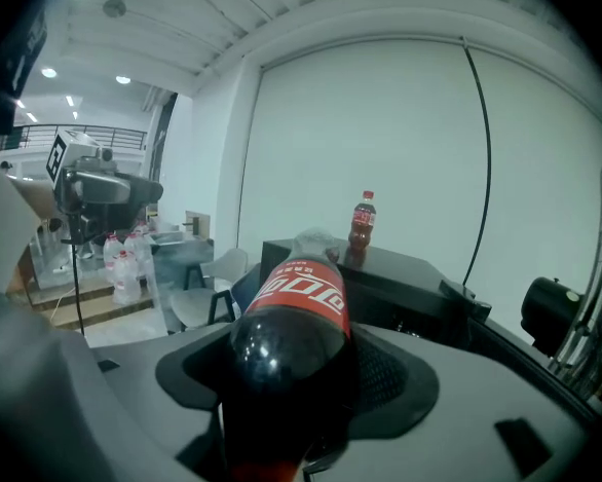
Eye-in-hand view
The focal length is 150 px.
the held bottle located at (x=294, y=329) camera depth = 6.6cm.
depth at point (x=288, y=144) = 104.1cm.
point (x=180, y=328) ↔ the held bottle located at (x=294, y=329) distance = 155.9cm.
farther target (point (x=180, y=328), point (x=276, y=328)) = Point (x=180, y=328).
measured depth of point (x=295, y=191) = 105.9cm.
